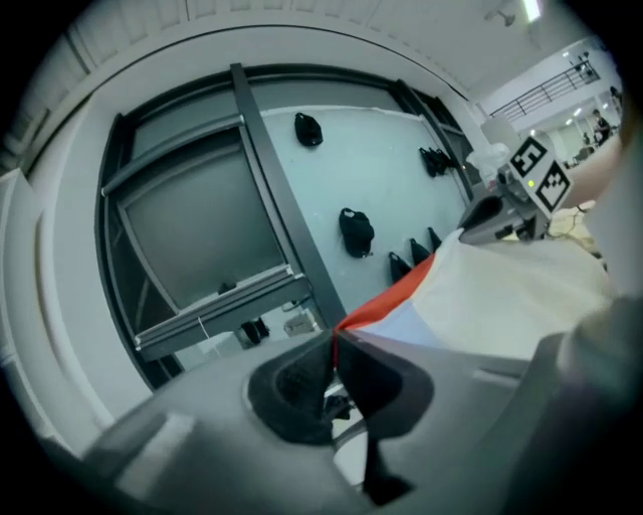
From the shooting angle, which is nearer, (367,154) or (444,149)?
(367,154)

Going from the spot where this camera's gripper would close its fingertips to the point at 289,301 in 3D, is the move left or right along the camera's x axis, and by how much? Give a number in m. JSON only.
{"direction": "left", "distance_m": 0.161}

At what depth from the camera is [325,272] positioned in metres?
0.568

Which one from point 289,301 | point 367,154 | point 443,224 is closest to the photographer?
point 289,301

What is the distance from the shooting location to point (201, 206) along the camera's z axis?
60.5 centimetres

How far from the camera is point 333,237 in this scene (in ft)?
2.319

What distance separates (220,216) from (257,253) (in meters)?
0.269

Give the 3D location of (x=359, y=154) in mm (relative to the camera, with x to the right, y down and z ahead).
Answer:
(170, -602, 798)

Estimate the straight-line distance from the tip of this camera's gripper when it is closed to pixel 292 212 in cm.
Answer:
50.7

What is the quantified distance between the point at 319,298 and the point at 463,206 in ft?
5.194

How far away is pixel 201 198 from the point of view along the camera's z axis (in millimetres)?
596

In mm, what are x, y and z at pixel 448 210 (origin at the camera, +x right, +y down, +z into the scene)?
(970, -372, 1043)

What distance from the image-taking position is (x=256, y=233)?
2.373 ft

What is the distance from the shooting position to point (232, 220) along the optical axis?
67.6 cm

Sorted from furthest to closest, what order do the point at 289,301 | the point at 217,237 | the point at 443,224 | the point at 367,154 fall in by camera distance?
the point at 443,224 → the point at 367,154 → the point at 217,237 → the point at 289,301

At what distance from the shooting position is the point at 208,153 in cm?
54.8

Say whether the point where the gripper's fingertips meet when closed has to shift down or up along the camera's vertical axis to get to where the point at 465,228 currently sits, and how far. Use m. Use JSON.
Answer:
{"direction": "up", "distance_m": 0.099}

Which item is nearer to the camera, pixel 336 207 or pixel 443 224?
pixel 336 207

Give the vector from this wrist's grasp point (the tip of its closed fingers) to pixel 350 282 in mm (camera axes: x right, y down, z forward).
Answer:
(87, 72, 608)

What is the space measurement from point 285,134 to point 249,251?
659mm

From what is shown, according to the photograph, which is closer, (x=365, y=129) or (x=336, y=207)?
(x=336, y=207)

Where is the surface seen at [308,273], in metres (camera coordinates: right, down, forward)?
(-0.077, 0.062, 0.548)

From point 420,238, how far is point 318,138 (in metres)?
0.847

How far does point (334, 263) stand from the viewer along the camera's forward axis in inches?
27.51

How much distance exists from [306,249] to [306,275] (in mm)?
92

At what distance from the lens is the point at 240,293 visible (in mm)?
497

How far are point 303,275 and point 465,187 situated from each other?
1.691m
